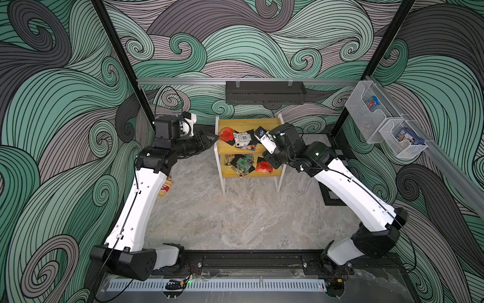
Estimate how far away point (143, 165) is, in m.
0.46
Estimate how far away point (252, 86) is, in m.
0.97
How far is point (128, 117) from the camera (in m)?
0.94
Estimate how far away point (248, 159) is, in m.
0.89
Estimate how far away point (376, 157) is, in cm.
89.7
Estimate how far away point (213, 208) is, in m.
0.91
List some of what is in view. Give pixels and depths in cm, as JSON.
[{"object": "jasmine tea bag lower shelf", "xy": [242, 165], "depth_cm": 86.5}, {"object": "red blue item in bin", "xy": [371, 104], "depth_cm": 85.4}]
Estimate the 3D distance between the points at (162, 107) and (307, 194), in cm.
97.7
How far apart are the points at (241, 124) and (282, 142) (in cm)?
33.0
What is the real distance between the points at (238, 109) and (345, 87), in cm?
61.3
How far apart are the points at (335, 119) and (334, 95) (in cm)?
19.0
